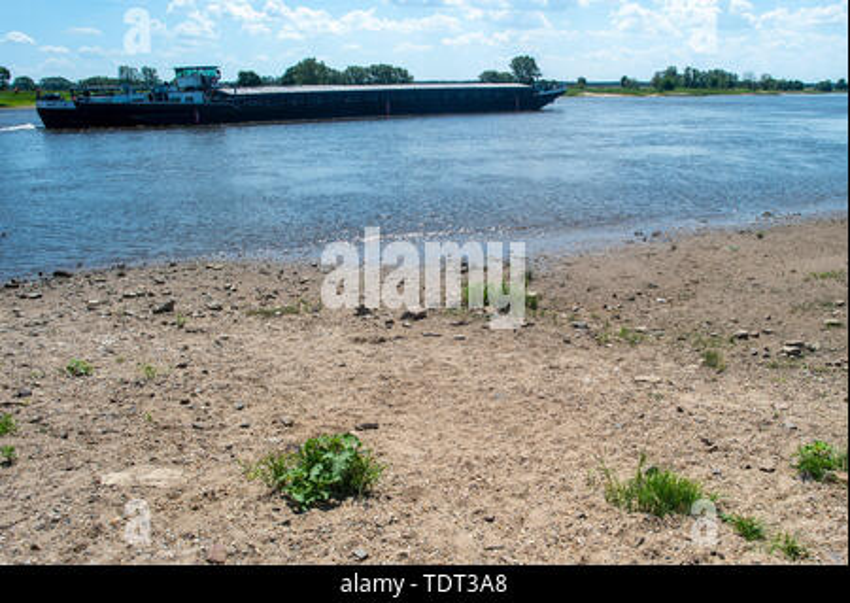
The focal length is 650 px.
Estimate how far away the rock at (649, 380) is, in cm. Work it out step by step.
Edge pixels: (633, 379), (661, 379)
Physical size ≈ 36.0 cm
Apparent size = 661 − 633 = 28 px
Depth = focal length × physical size / apparent size = 650 × 36.0 / 28 = 835.7 cm
